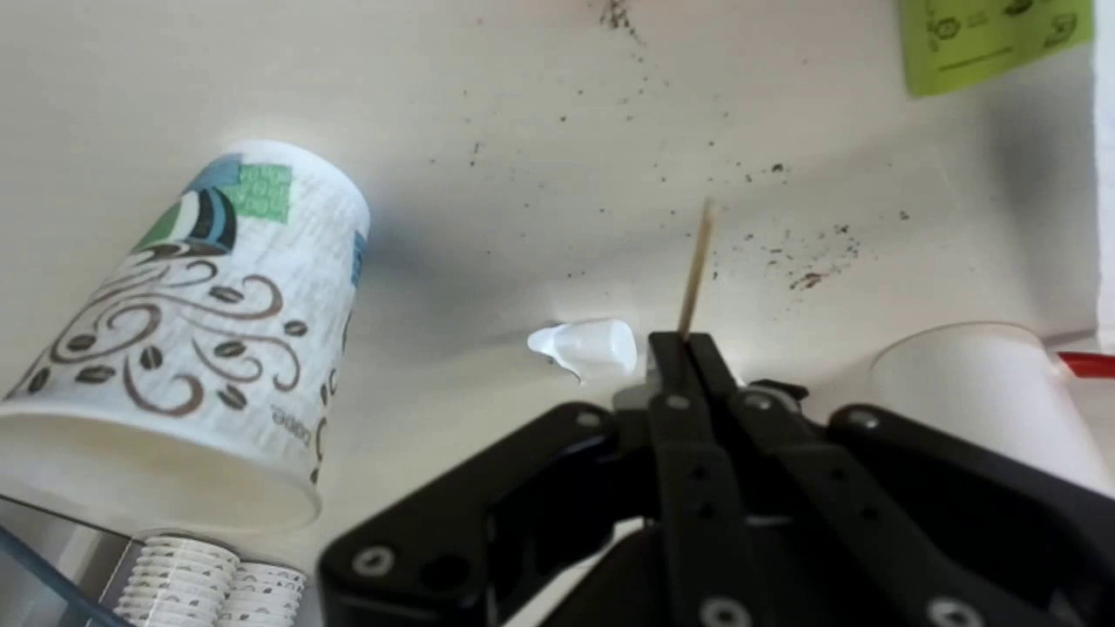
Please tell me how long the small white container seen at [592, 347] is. around 42 mm
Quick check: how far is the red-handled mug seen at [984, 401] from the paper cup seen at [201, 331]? around 294 mm
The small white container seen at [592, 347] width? around 27 mm
